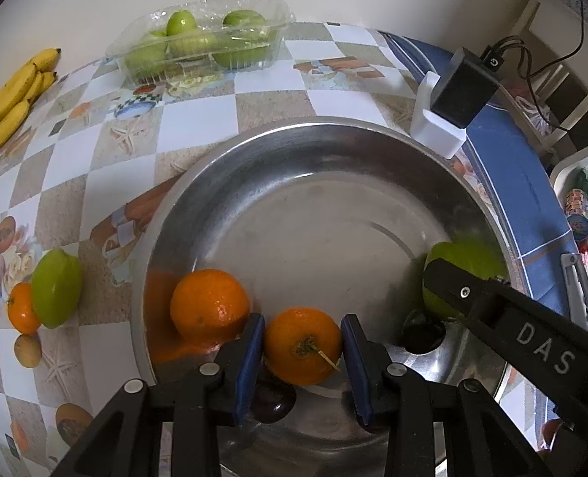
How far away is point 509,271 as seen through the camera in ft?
0.44

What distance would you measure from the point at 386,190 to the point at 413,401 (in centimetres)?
15.1

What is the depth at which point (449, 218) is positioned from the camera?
168 mm

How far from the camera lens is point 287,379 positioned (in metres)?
0.10

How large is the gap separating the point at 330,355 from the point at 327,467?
78mm

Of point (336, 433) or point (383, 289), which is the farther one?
point (383, 289)

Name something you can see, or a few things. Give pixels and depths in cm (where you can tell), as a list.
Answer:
- white stand (438, 132): 19.2 cm
- green mango (57, 288)
- steel bowl (296, 140): 16.0 cm
- orange (302, 346): 10.0 cm

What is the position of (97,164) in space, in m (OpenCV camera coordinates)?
(-0.167, -0.066, 0.167)

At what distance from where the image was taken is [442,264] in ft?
0.41

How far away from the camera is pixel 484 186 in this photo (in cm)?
20.5

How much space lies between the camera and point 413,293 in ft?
0.51

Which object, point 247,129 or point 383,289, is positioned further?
point 247,129

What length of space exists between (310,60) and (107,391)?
35.3 centimetres

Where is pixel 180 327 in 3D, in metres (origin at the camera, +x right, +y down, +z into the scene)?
(-0.055, 0.042, 0.110)

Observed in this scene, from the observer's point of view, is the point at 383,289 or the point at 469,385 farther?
the point at 383,289

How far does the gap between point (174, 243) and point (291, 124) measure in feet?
0.33

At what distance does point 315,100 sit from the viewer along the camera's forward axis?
214 millimetres

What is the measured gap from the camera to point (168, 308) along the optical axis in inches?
4.73
